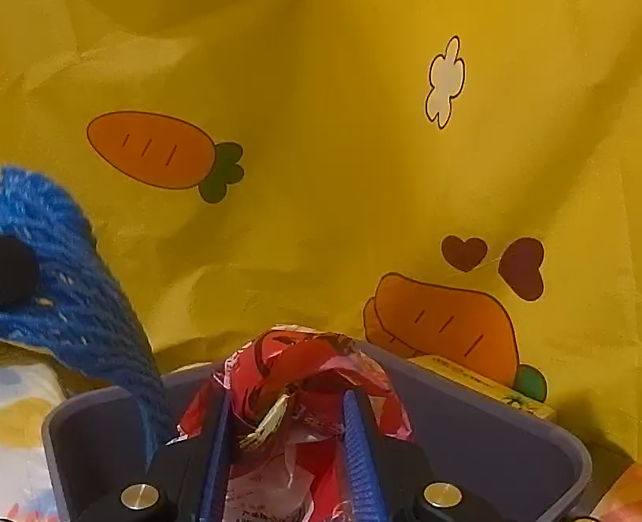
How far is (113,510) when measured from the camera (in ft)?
0.222

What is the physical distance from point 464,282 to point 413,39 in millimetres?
203

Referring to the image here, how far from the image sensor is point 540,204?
12.40 inches

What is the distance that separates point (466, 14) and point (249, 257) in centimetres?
34.2

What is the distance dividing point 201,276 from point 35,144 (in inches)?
9.17

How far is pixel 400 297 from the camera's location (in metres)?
0.416

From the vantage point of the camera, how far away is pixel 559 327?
1.092 feet

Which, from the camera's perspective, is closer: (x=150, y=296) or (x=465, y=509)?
(x=465, y=509)

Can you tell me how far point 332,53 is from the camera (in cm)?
45.6

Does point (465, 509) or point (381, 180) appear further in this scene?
point (381, 180)

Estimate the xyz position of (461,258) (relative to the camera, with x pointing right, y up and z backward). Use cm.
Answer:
(10.9, 0.3, -36.6)

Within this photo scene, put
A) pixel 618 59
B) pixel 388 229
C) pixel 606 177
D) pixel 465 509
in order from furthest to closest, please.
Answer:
1. pixel 388 229
2. pixel 606 177
3. pixel 618 59
4. pixel 465 509

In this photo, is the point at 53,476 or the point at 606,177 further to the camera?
the point at 606,177

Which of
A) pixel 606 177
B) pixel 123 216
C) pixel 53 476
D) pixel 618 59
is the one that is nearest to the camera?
pixel 53 476

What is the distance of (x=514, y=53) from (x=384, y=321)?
0.842ft

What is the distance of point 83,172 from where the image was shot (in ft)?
1.477

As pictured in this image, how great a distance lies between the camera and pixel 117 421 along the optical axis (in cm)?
27.9

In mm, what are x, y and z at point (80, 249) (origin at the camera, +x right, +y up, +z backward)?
(-66, 4, -123)

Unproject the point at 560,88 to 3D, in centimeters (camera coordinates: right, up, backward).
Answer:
(15.5, 11.2, -27.2)

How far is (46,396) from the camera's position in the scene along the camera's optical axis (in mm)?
371

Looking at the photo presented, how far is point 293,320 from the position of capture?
56.3 cm

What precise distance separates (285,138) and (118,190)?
0.184 meters

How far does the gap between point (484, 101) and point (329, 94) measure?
195 millimetres
